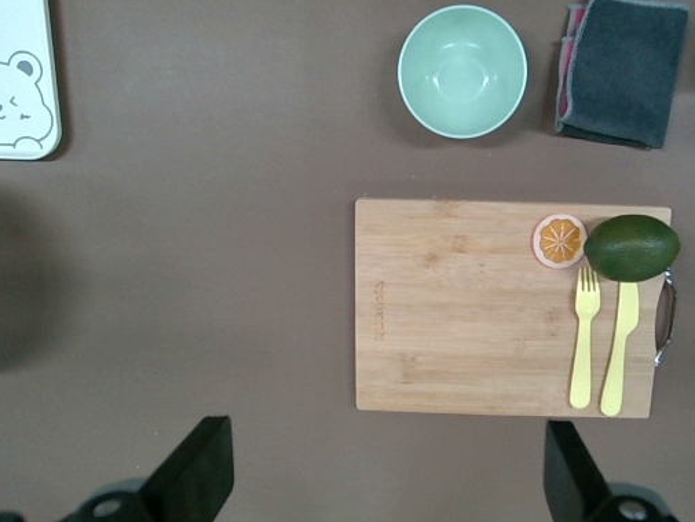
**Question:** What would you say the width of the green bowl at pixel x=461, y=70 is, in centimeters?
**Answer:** Approximately 12.2 cm.

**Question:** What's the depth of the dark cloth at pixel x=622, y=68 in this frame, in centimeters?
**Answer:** It's about 52.1 cm away.

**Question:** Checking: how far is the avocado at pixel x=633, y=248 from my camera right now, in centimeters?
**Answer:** Somewhere near 49.8 cm.

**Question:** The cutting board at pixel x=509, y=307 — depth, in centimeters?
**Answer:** Close to 57.3 cm.

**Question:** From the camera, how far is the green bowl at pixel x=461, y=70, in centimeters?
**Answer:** Around 53.4 cm.

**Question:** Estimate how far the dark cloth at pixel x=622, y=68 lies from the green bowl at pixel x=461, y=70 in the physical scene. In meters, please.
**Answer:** They're about 0.158 m apart.

